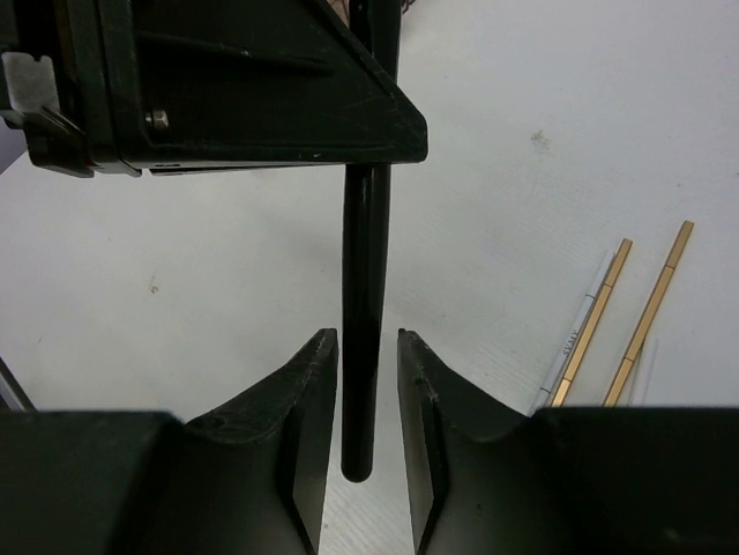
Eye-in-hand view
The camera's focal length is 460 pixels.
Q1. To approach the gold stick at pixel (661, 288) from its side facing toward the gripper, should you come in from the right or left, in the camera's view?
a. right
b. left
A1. b

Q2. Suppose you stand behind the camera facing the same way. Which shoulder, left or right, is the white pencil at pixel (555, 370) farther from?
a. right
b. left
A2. b

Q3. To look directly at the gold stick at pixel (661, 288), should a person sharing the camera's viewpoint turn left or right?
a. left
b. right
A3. b

